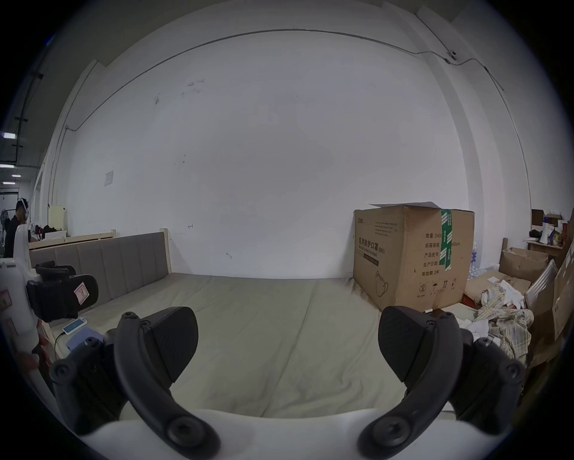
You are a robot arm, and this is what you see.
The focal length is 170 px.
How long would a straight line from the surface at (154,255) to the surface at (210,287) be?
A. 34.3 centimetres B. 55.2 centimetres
B
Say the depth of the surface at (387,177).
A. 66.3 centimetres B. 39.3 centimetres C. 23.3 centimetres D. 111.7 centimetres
D
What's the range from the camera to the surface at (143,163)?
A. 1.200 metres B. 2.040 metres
A
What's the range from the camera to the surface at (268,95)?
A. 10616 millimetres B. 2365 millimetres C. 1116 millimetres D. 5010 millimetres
C
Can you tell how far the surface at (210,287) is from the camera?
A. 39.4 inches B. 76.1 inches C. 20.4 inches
A
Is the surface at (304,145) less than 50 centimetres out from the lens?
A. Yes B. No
B
